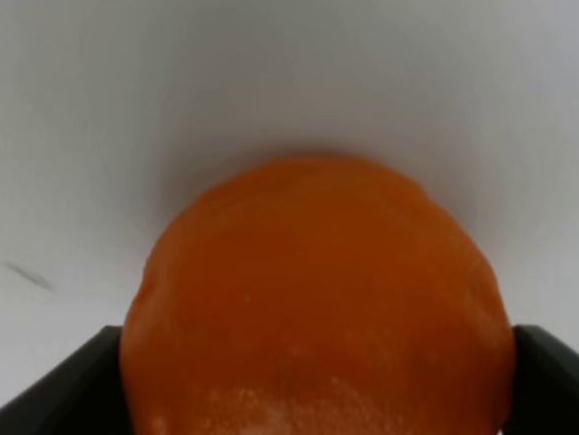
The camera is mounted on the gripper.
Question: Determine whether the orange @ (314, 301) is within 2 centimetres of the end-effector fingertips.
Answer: No

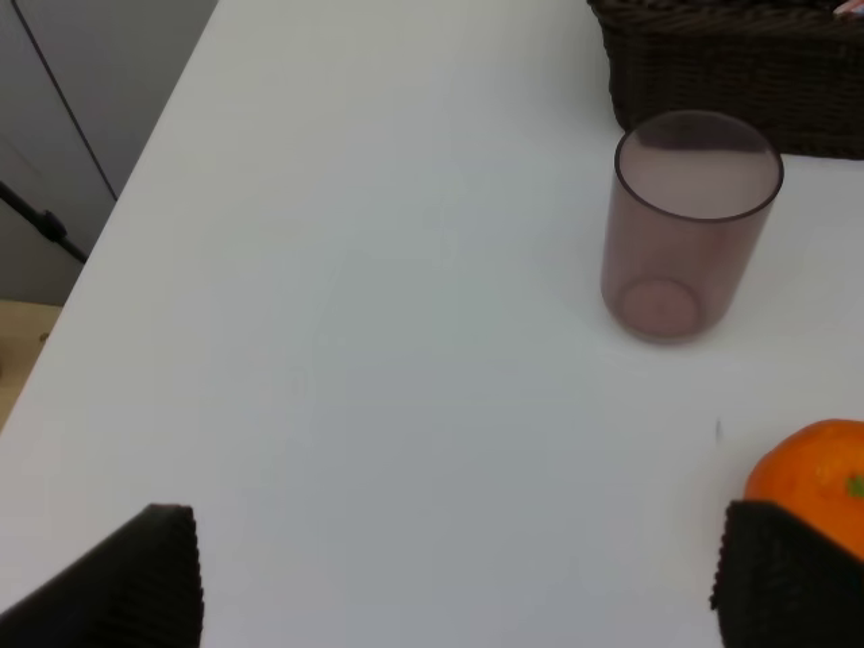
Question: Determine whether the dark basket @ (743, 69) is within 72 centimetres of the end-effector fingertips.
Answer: Yes

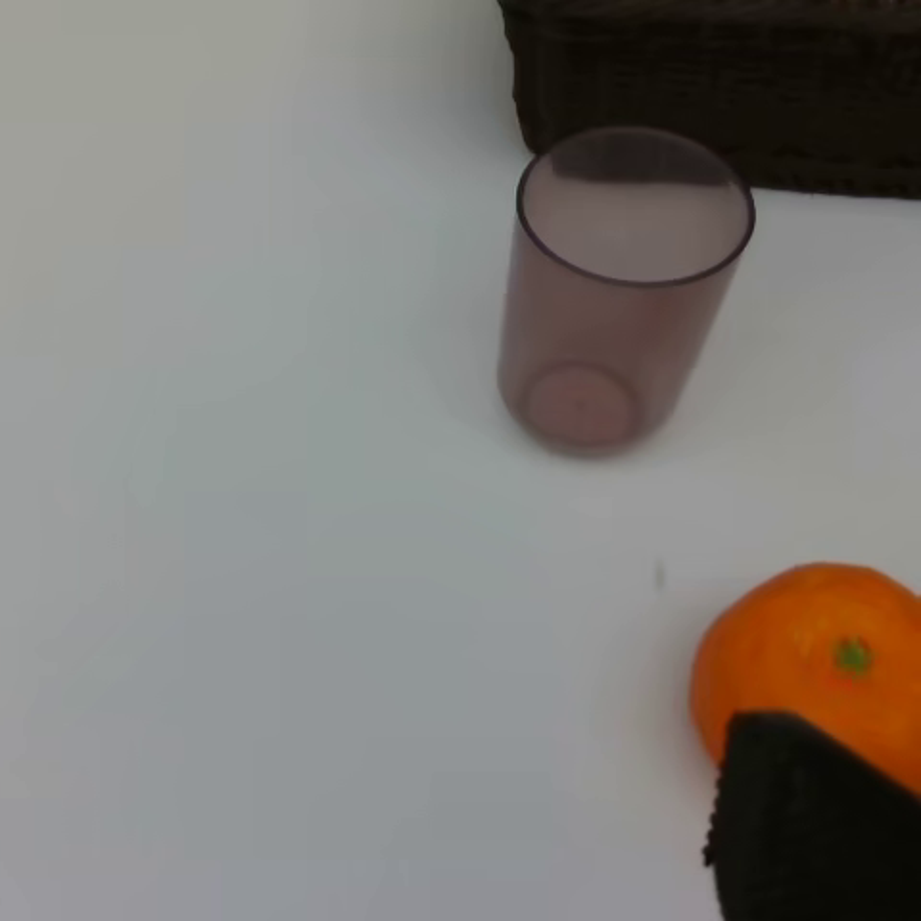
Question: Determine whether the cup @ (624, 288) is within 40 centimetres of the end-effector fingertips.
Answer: Yes

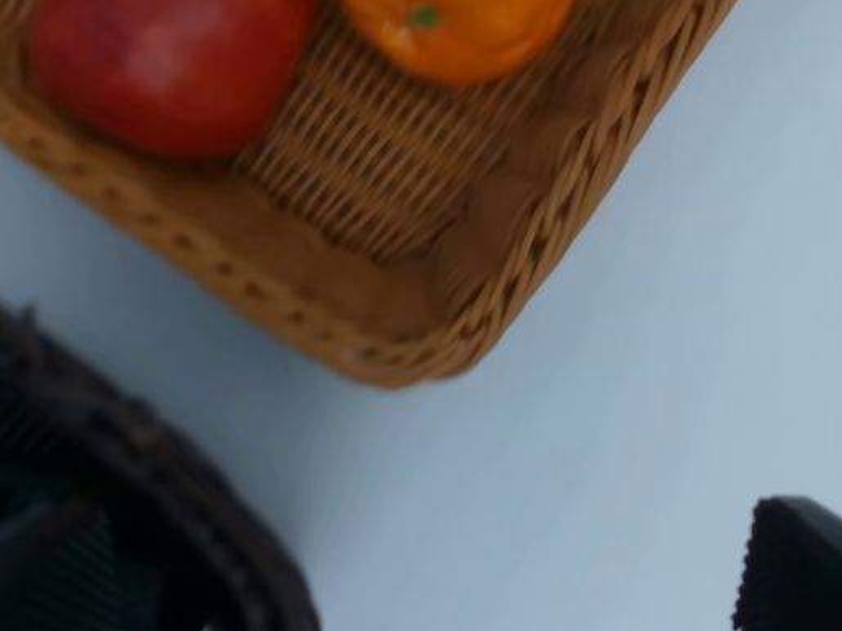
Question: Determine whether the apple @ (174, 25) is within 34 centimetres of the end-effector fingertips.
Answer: Yes

